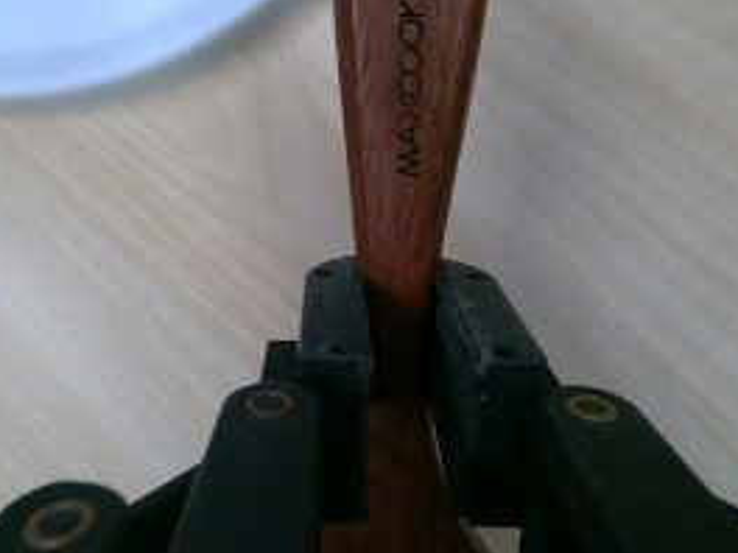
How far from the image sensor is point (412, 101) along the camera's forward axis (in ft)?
0.244

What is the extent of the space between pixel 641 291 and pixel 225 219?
0.106 metres

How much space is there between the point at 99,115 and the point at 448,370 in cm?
12.7

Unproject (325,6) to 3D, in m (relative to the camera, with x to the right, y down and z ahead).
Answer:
(-0.012, -0.073, 0.161)

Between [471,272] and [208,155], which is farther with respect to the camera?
[208,155]

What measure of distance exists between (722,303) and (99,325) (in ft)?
0.511

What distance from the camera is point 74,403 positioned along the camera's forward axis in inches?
5.95

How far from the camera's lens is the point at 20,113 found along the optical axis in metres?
0.159

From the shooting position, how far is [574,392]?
0.071m

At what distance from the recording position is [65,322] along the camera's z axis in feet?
0.503

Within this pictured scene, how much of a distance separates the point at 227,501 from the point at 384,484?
4.1 cm

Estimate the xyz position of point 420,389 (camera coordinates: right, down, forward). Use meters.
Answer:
(0.007, 0.017, 0.090)

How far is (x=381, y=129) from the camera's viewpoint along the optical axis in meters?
0.075

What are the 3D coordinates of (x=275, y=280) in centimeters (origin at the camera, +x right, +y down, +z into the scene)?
(-2.4, 0.1, 15.4)

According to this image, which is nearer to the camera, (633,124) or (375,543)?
(375,543)

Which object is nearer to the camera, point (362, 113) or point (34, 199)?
point (362, 113)

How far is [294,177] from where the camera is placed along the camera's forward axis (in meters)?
0.157

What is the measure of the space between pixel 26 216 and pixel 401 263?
0.122m

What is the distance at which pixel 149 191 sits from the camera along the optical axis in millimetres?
157

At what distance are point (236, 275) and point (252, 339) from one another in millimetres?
17

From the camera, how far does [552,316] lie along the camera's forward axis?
15.3 cm
